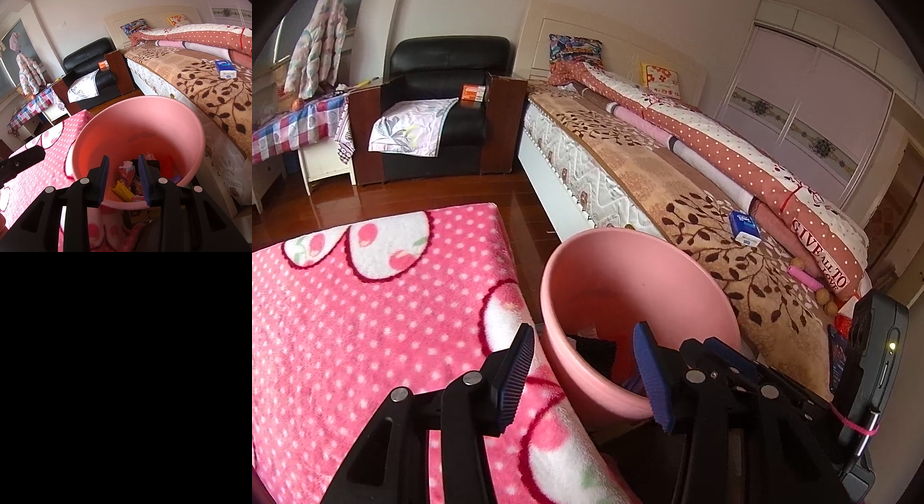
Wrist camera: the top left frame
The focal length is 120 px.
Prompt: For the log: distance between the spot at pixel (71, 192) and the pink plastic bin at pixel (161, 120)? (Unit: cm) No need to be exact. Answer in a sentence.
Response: The estimated distance from the pink plastic bin at pixel (161, 120) to the spot at pixel (71, 192) is 25 centimeters.

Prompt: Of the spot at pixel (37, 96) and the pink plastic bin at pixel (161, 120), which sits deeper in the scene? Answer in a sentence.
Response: Measured from the camera, the farther of the spot at pixel (37, 96) and the pink plastic bin at pixel (161, 120) is the spot at pixel (37, 96).

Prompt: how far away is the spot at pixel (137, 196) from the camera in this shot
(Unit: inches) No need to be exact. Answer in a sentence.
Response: The depth of the spot at pixel (137, 196) is 10 inches.

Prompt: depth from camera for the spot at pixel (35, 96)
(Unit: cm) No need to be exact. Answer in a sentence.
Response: The spot at pixel (35, 96) has a depth from the camera of 129 centimeters.

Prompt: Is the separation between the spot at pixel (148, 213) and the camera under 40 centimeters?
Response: yep

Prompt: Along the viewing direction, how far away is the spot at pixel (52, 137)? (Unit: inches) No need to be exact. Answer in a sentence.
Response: The spot at pixel (52, 137) is at a depth of 13 inches.

